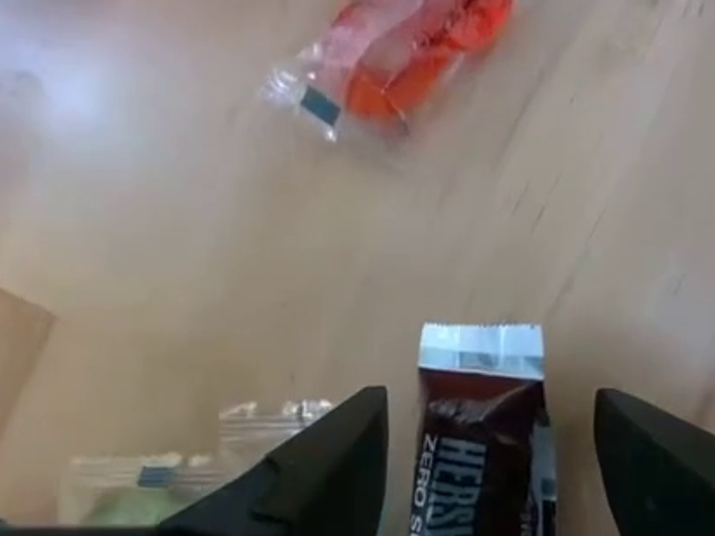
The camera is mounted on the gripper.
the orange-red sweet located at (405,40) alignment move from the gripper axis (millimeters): 18 to the left / 69 up
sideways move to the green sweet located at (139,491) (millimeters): 79 to the left
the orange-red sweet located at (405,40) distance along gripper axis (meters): 0.04
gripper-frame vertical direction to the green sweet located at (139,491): down
